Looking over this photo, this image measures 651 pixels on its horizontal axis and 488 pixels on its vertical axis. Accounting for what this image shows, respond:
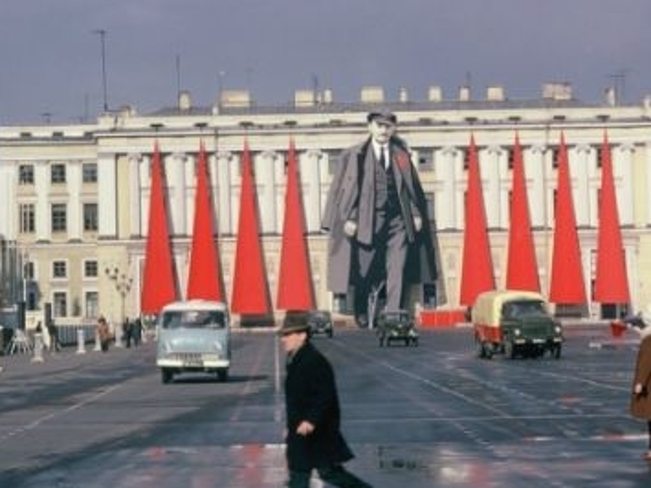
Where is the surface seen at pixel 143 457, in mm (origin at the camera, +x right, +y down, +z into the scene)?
(-2423, 2853, 25978)

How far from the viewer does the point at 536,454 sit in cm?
2499

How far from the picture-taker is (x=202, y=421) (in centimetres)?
3466

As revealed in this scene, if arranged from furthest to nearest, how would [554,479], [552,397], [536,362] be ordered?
[536,362] > [552,397] > [554,479]

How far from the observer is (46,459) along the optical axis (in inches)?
1023

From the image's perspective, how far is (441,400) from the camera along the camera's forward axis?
132ft

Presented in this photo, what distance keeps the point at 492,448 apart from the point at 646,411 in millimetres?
3925

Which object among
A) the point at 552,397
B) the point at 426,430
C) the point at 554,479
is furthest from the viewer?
the point at 552,397

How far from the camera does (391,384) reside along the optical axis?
49449mm

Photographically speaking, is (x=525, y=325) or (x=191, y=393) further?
(x=525, y=325)

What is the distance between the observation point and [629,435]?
2802 centimetres

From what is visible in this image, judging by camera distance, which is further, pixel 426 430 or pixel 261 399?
pixel 261 399

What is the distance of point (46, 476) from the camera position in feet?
76.0

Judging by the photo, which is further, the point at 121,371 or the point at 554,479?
the point at 121,371

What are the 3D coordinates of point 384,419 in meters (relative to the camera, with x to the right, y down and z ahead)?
(1.03, 3.07, 33.96)

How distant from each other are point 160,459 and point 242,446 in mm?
2395

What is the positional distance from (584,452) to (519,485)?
4668mm

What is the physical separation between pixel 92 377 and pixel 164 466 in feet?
121

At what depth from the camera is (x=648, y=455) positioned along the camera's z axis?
77.2 feet

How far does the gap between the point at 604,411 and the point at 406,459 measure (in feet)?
34.4

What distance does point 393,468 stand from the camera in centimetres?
2313

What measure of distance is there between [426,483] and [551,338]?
155 ft

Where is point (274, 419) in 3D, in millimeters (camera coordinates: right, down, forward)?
(-924, 3154, 34976)
